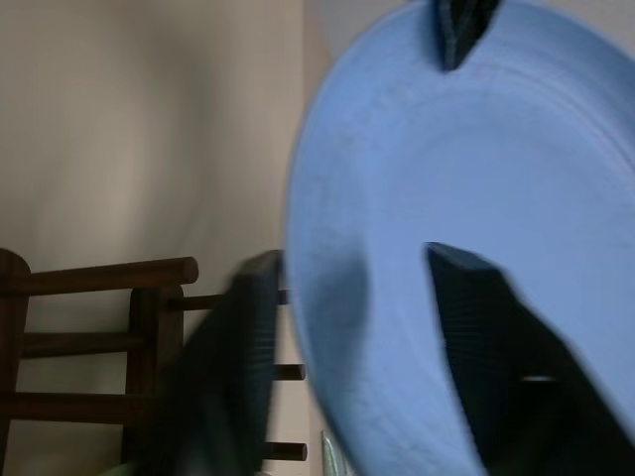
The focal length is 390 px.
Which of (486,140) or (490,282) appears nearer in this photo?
(490,282)

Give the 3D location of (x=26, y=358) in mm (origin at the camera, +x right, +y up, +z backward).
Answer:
(-114, -48, -154)

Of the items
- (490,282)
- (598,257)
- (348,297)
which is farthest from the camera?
(598,257)

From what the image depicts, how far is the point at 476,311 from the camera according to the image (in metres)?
0.079

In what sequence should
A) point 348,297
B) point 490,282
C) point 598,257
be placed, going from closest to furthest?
1. point 490,282
2. point 348,297
3. point 598,257

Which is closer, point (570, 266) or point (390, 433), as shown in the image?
point (390, 433)

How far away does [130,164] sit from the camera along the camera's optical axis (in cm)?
22.3

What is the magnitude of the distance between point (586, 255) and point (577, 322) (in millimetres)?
29

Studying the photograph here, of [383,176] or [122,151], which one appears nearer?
[383,176]

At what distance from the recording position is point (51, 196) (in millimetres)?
173

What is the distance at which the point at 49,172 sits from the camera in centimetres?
17.3

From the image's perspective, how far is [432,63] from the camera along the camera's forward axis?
0.462 ft

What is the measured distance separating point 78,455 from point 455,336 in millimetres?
176

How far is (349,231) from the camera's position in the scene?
0.118 metres

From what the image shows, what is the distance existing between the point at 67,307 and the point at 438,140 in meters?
0.175

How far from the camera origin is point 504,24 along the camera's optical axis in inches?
5.67

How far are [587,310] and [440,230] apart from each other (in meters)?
0.071

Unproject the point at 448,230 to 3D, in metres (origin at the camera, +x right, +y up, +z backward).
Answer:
(0.048, 0.003, -0.137)

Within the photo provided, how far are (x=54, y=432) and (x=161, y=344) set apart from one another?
0.059 metres

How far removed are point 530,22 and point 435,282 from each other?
11.7cm

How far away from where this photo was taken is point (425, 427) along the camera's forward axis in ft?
0.369

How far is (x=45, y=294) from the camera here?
139 mm

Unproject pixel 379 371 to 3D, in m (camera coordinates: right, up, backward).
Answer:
(0.019, -0.038, -0.112)
